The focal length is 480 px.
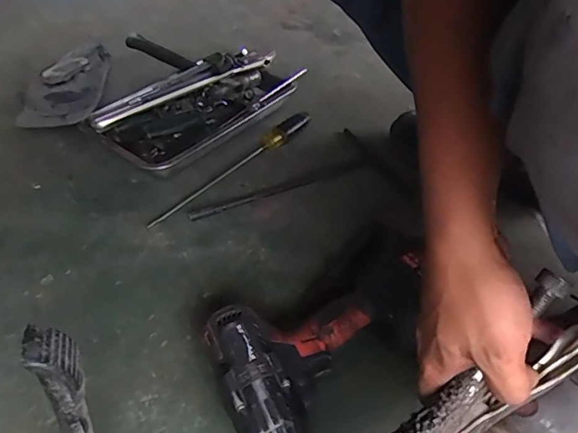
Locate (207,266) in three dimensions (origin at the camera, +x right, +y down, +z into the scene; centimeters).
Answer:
(-10.7, 6.6, 62.7)

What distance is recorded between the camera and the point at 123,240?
26.38 inches

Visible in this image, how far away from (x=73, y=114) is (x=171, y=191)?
0.254 m

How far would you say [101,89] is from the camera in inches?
37.10

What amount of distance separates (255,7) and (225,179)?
80.7cm

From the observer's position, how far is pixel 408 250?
516 millimetres

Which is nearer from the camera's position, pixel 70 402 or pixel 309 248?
pixel 70 402

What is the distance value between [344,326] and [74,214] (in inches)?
18.11

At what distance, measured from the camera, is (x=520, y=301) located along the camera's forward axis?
269 millimetres

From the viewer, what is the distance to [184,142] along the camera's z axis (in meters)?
0.777

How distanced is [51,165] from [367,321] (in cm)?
61.4

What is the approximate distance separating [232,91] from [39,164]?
0.361 m

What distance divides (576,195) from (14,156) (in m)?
0.876

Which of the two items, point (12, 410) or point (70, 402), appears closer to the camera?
point (70, 402)

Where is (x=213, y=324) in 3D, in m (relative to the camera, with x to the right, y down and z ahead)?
(-0.076, 0.109, 0.484)

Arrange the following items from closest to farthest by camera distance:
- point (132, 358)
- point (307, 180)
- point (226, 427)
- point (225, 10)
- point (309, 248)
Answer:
1. point (226, 427)
2. point (132, 358)
3. point (309, 248)
4. point (307, 180)
5. point (225, 10)

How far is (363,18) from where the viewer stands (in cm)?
54.6

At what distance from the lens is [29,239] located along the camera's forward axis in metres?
0.667

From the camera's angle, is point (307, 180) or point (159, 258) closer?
point (159, 258)

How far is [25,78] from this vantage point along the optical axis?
1088 mm

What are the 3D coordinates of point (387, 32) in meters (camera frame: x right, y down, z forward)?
(0.114, -0.214, 0.555)

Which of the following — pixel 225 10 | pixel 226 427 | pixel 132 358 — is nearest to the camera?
pixel 226 427

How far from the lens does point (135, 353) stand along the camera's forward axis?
1.757 feet
